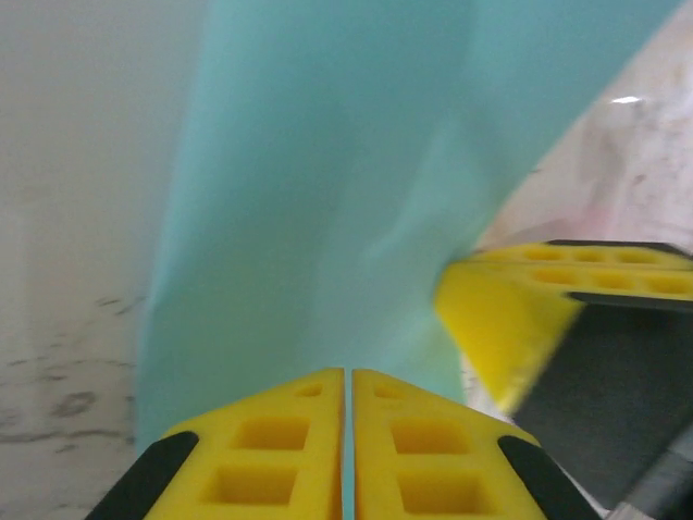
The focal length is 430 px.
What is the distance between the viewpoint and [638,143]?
20.6 cm

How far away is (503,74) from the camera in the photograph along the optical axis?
119 mm

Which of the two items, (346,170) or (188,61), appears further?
(346,170)

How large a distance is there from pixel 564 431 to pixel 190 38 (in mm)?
117

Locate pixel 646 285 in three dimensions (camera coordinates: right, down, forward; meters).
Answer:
(0.072, 0.006, 0.102)

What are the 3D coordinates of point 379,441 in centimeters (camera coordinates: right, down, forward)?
(0.5, 2.6, 6.2)

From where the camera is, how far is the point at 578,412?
0.337 feet

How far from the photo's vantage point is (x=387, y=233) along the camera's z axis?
0.345 ft

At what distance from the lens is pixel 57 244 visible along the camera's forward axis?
6.0cm

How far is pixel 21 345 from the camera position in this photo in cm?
6.0

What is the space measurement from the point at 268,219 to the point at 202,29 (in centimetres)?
3.3

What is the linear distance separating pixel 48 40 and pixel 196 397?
62 millimetres

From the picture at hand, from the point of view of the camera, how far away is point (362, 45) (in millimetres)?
85

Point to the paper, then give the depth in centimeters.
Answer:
[325, 195], 8.9 centimeters

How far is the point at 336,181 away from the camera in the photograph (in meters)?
0.090

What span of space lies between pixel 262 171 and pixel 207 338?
0.108ft

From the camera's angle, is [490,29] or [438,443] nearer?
[438,443]

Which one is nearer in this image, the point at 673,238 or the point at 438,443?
the point at 438,443
